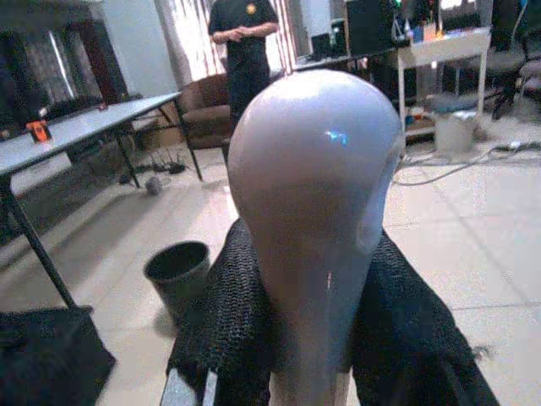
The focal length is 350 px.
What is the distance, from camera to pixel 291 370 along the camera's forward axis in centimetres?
7.3

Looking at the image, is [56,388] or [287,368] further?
[56,388]

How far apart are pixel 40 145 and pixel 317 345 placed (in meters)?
1.632

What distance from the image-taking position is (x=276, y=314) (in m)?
0.065

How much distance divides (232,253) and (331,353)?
28 mm

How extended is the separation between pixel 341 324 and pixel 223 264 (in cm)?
2.5

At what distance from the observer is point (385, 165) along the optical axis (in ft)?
0.204

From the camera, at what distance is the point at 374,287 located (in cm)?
6.8

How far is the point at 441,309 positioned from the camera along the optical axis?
6.6 centimetres

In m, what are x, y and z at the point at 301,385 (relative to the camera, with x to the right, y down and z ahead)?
(0.007, 0.040, 0.076)

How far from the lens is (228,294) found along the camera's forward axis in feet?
0.202

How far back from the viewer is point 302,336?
65 millimetres

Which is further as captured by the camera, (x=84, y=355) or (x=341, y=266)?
(x=84, y=355)

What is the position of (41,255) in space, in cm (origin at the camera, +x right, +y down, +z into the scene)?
(-78.2, 18.0, 117.2)

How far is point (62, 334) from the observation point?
36.83 inches

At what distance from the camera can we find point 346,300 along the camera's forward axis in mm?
61

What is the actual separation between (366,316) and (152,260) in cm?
123.0

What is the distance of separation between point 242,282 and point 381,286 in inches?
1.07

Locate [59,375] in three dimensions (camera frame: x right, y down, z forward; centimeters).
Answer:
(-54.5, 44.4, 88.7)

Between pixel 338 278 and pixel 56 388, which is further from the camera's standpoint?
pixel 56 388
